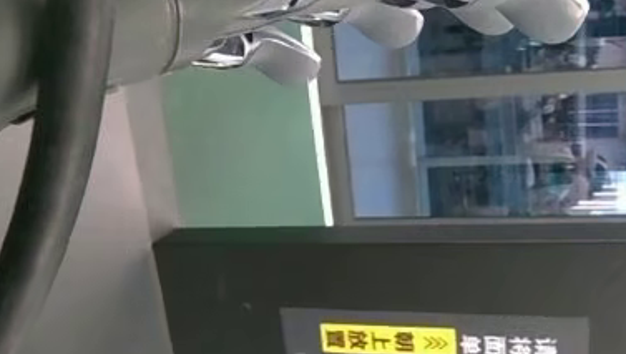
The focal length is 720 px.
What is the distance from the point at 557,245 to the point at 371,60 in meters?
2.383

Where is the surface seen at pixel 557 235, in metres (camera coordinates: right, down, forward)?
(0.153, 0.036, 0.435)

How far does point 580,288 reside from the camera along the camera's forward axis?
429 millimetres

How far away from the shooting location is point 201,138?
24.66 inches

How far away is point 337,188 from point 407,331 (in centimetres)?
244.0

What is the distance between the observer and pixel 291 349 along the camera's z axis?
0.513 m

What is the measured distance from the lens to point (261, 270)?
50.7cm

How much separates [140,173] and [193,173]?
8.0 centimetres

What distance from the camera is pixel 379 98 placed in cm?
276.7

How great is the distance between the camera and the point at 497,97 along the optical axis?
8.450ft

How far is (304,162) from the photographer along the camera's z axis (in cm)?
88.4

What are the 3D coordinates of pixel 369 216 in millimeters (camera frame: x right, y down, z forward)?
(233, 163, 2914)

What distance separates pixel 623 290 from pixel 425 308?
12.7cm

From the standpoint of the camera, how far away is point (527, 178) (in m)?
2.589

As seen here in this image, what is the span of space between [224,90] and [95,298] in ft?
0.854

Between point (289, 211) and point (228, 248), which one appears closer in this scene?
point (228, 248)

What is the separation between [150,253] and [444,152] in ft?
7.436

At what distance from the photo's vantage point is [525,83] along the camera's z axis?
8.266 feet

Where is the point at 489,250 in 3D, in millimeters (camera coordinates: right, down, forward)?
(112, 46, 445)

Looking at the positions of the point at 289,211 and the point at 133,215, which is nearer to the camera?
the point at 133,215
